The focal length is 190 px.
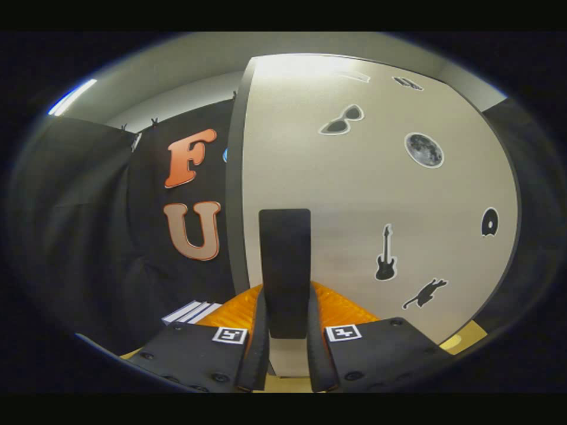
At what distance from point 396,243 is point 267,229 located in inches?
4.52

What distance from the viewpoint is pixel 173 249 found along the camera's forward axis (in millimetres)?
752

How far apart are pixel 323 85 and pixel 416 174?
139mm

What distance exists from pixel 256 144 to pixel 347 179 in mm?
88

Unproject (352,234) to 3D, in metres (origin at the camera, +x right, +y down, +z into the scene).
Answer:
(0.057, 0.021, 0.153)

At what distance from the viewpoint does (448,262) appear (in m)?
0.14

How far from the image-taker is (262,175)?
0.16m

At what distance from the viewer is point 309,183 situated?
15.8 cm

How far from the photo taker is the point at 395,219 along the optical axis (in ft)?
0.48

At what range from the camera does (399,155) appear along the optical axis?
0.480ft

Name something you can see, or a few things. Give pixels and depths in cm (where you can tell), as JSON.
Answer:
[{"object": "tall black handle", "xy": [284, 265]}, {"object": "cat", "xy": [424, 293], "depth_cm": 14.3}, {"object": "guitar", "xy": [385, 255], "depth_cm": 14.9}, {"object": "light counter", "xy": [287, 383]}, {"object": "moon", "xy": [424, 150], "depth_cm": 14.2}]

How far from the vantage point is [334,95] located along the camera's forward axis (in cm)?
15.6

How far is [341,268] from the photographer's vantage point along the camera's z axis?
0.15 metres

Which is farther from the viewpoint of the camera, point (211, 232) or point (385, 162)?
point (211, 232)

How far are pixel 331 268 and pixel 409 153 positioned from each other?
0.463 ft

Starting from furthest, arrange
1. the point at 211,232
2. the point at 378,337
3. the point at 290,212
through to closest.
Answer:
the point at 211,232 > the point at 290,212 > the point at 378,337

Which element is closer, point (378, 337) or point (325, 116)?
point (378, 337)

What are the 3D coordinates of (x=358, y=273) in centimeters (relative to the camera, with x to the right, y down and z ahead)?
(6.5, 6.1, 15.3)
